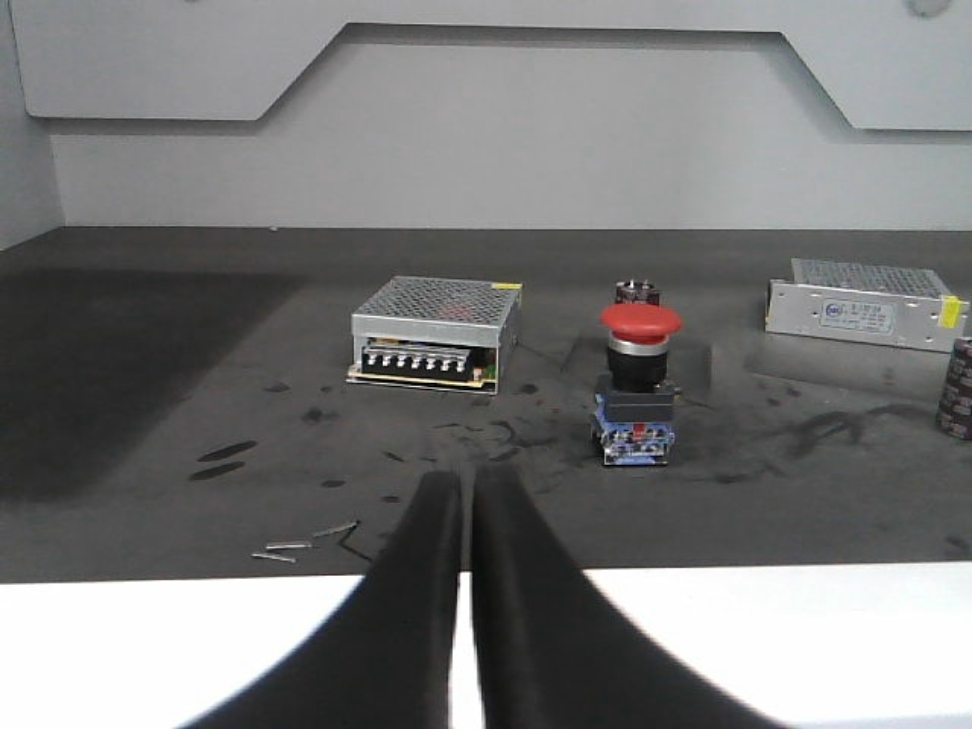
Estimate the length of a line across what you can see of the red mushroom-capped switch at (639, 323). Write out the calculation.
Real size: about 3.6 cm
Opposite edges: (601, 320), (679, 327)
Size in pixels = sqrt((679 - 601)^2 + (327 - 320)^2) = 78 px
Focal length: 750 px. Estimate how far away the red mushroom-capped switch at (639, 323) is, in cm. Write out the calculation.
Distance from the camera = focal length * real size / size in pixels = 750 * 3.6 / 78 = 34.6 cm
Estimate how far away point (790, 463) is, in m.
0.381
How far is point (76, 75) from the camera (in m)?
0.860
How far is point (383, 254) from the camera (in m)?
0.823
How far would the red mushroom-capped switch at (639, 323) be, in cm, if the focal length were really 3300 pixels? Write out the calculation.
Distance from the camera = focal length * real size / size in pixels = 3300 * 3.6 / 78 = 152.3 cm
